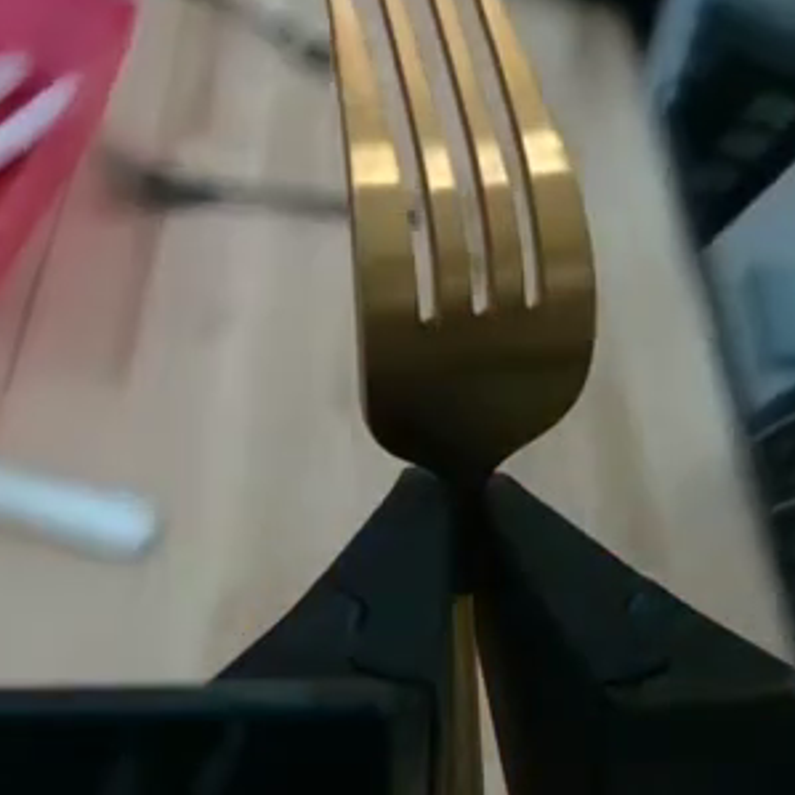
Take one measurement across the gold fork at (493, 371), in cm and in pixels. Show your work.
Physical span: about 2.5 cm
Edge pixels: (363, 384), (588, 363)
Apparent span = sqrt((588 - 363)^2 + (384 - 363)^2) = 226 px
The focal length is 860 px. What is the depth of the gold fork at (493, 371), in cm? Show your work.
Depth = focal length * physical span / apparent span = 860 * 2.5 / 226 = 9.5 cm
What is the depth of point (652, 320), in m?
0.498
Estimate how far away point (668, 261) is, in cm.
53.5
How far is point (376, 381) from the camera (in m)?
0.095
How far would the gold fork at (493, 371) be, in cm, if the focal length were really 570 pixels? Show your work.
Depth = focal length * physical span / apparent span = 570 * 2.5 / 226 = 6.3 cm
